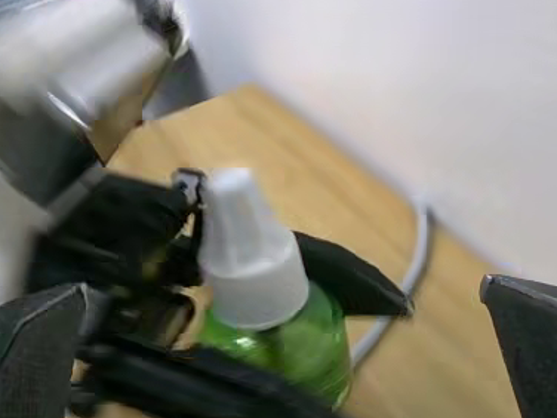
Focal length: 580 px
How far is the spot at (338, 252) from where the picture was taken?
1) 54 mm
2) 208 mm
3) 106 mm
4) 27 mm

2

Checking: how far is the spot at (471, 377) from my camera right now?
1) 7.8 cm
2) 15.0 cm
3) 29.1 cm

3

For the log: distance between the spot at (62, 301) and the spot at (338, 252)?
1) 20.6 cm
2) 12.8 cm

2

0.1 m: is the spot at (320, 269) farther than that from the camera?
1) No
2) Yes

2

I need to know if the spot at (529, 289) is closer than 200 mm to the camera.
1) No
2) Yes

2

